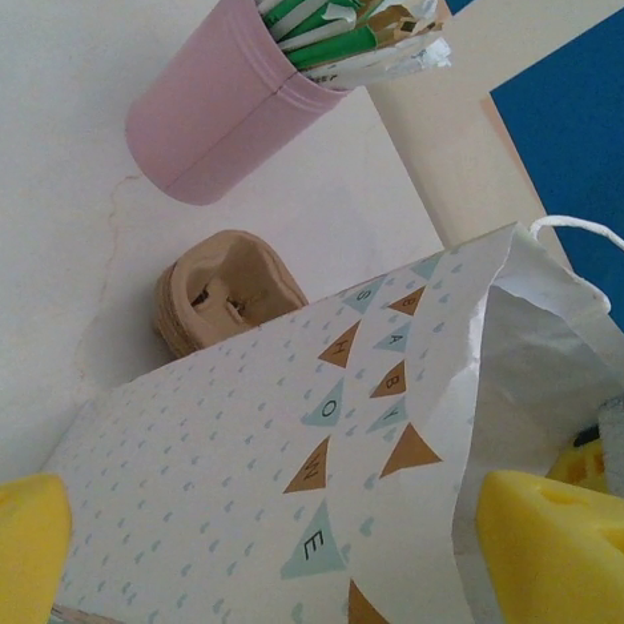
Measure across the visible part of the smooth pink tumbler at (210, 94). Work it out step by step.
True size ≈ 9.6 cm
Opposite edges: (175, 56), (268, 157)
Size in the image = √((268 − 175)² + (157 − 56)²) = 137 px
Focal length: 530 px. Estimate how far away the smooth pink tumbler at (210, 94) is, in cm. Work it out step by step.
Distance from the camera = focal length × true size / size in the image = 530 × 9.6 / 137 = 37.1 cm
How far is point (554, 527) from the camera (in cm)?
7.0
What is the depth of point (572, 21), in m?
0.603
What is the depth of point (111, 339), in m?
0.349
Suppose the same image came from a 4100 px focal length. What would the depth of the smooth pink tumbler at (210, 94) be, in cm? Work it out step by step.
Distance from the camera = focal length × true size / size in the image = 4100 × 9.6 / 137 = 287.3 cm
